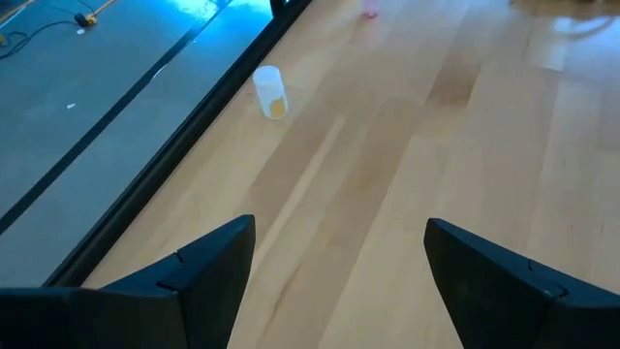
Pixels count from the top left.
est. distance the spot at (241,274) to the yellowish bottle located at (269,92): 309 millimetres
camera depth of the spot at (16,133): 1681 millimetres
farther target (the spot at (465,195), the spot at (29,22)): the spot at (29,22)
dist the spot at (465,195) to the spot at (16,133): 2237 millimetres
depth at the yellowish bottle located at (269,92): 370 millimetres
which nearer the spot at (42,63) vs the spot at (382,298): the spot at (382,298)
depth of the spot at (241,274): 90 millimetres
